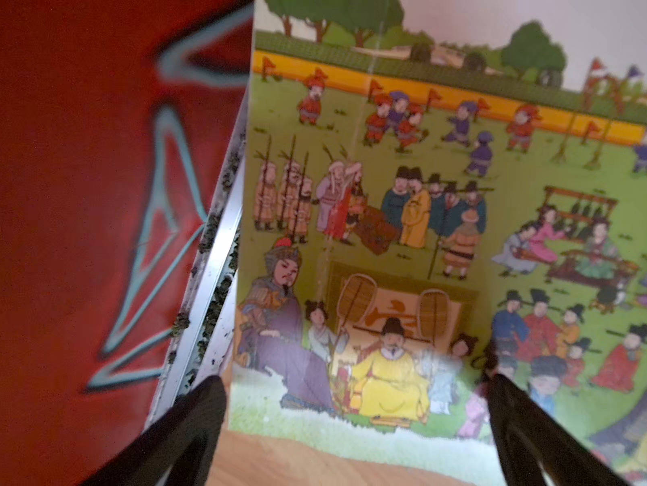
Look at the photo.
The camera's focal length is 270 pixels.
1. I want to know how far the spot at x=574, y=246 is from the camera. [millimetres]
Approximately 73mm.
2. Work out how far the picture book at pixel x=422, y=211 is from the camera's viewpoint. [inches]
Approximately 3in.
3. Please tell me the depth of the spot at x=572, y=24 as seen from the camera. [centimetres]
Approximately 6cm.
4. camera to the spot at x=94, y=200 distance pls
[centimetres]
Approximately 9cm.
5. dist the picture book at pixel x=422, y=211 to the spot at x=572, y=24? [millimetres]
Approximately 57mm.
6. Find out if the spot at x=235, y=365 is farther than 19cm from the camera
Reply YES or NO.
NO.
